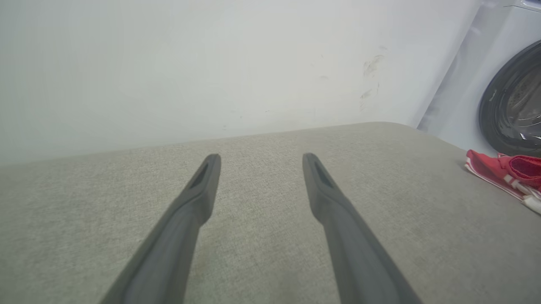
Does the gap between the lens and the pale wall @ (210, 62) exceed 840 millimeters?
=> No.
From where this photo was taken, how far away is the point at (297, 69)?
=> 50 centimeters.
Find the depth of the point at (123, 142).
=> 39 centimeters.
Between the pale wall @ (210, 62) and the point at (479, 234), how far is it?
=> 47 centimeters.
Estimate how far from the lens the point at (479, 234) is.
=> 21 centimeters.
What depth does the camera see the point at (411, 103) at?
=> 82 centimeters.
